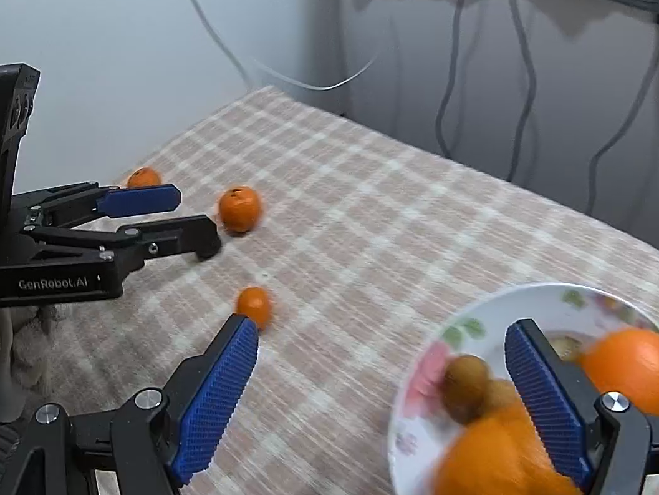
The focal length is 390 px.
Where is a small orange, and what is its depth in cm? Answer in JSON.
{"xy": [238, 205], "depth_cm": 29.1}
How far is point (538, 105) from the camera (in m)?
0.445
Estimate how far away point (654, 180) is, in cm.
38.7
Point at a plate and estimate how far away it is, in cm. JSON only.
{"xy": [422, 431], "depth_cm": 16.6}
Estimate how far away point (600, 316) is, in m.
0.198
